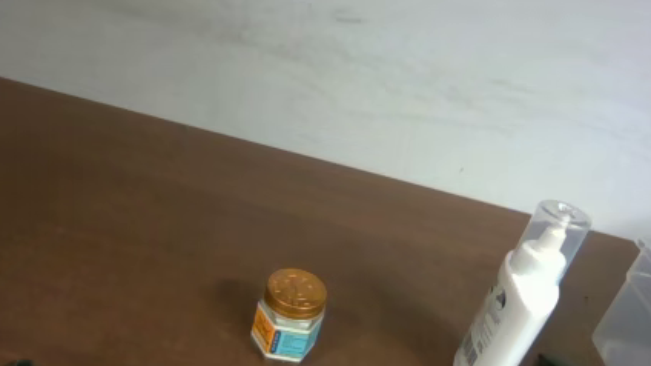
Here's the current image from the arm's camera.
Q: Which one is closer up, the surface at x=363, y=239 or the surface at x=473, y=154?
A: The surface at x=363, y=239
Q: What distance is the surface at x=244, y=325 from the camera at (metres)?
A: 0.339 metres
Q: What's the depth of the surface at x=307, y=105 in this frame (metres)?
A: 0.609 metres
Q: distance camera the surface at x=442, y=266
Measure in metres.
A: 0.474 metres
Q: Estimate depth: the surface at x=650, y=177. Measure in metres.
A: 0.609 metres
